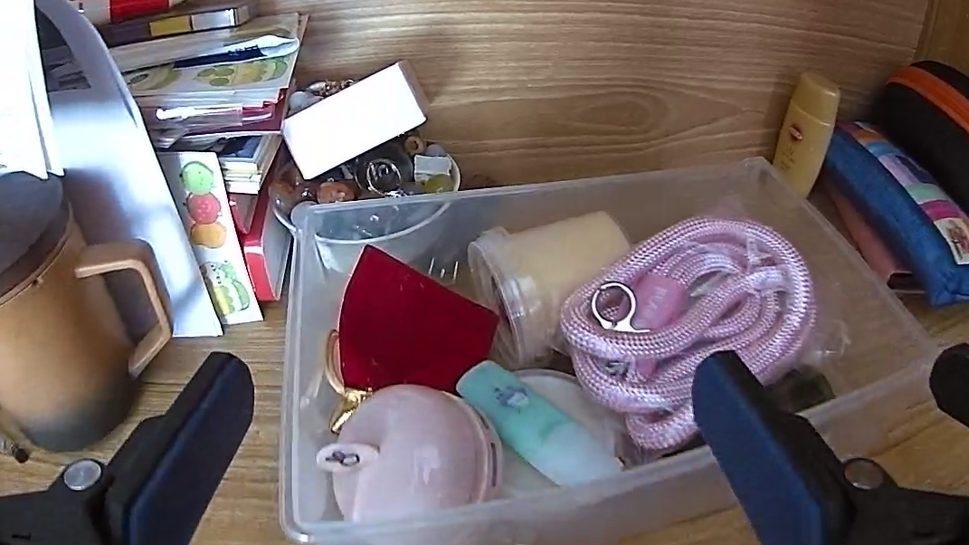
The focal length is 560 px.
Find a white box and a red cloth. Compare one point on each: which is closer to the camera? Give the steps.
White box: pixel (357, 120), depth ≈ 27.6 cm
Red cloth: pixel (412, 324), depth ≈ 24.5 cm
Compare the depths: 24.5 < 27.6
Answer: red cloth
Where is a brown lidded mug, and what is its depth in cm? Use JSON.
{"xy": [32, 333], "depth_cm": 16.9}
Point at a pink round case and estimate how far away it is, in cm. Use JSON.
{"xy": [421, 460], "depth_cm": 16.7}
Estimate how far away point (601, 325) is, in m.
0.211
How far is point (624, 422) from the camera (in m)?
0.204
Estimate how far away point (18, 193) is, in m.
0.192
